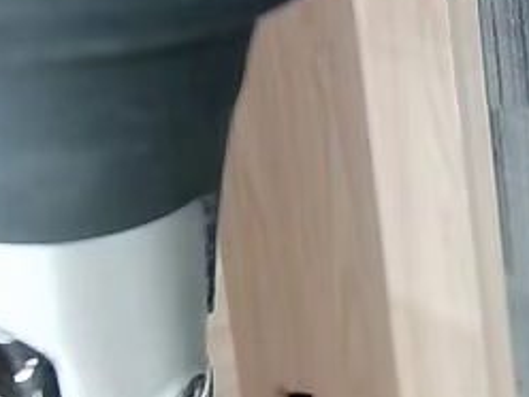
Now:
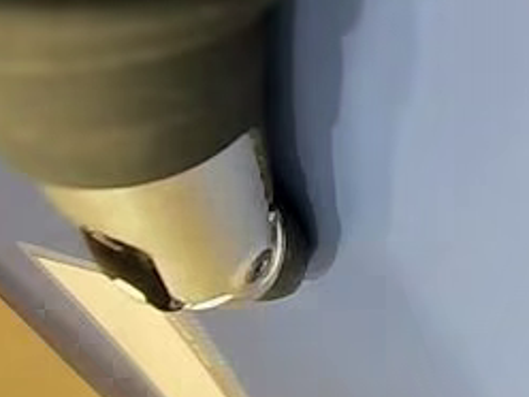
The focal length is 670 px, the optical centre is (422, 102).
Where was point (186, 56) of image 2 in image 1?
on the gripper
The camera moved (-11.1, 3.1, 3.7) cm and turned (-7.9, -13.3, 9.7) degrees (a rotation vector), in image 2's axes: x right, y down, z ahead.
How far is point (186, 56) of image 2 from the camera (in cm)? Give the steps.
Match in image 1: it moves with the camera, so can't triangulate
Depth by eye ≈ 8.8 cm
